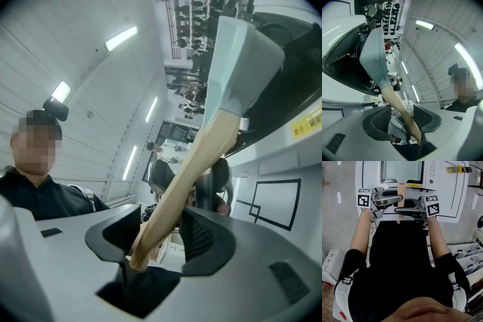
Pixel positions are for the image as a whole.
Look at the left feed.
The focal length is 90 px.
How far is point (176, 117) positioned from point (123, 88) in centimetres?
283.5

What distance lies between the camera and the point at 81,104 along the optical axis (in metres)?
1.310

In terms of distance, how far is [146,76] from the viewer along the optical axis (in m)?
2.838

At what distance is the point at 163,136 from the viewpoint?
14.823 ft

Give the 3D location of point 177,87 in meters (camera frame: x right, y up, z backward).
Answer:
(0.924, 4.069, -4.409)

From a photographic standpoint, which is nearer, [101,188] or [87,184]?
[87,184]

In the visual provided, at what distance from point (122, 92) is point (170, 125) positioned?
2.783 meters

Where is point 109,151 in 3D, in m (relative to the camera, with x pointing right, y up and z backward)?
(-1.486, 0.260, -2.516)

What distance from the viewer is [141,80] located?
265.6 cm

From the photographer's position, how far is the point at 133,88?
250.4 cm

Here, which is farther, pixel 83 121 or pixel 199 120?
pixel 199 120

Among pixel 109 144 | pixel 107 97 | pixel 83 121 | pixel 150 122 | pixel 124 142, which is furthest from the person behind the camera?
pixel 150 122

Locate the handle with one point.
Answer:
(180,188)

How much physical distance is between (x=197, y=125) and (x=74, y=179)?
5184 mm

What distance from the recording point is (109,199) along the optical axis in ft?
9.642

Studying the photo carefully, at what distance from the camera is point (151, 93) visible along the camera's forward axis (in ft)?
11.085

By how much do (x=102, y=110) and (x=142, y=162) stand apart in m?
2.823

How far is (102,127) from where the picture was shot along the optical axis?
2016mm
